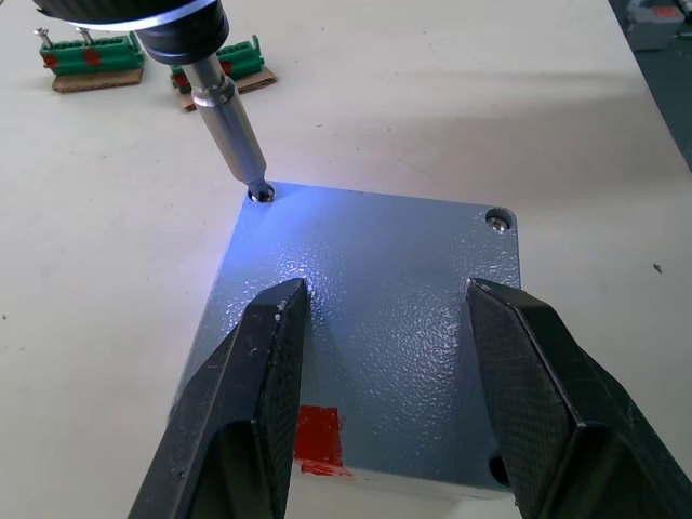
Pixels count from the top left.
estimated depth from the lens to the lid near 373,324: 3.8 inches
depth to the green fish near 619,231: no green fish in this image
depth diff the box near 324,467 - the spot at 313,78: -5.7 inches
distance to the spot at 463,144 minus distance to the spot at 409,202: 3.6 inches
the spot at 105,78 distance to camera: 9.0 inches
